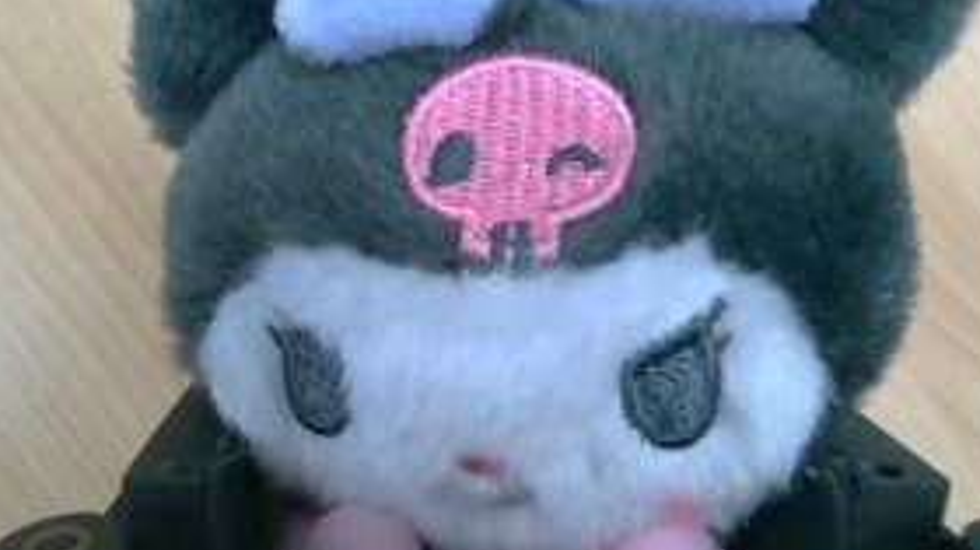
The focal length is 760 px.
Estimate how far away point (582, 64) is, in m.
0.06
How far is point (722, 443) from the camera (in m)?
0.07
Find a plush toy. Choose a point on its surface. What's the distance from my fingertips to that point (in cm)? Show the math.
Where the fingertips would meet: pixel (485, 397), depth: about 11.2 cm
Plush toy: pixel (544, 232), depth: about 6.4 cm
Ahead = object depth - fingertip depth = 6.4 - 11.2 = -4.8 cm
Right of the fingertips: about 0.1 cm
Down from the fingertips: about -1.7 cm
Straight-line distance = sqrt(ahead^2 + right^2 + down^2) = sqrt((-4.8)^2 + 0.1^2 + (-1.7)^2) = 5.1 cm
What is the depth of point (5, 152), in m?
0.27
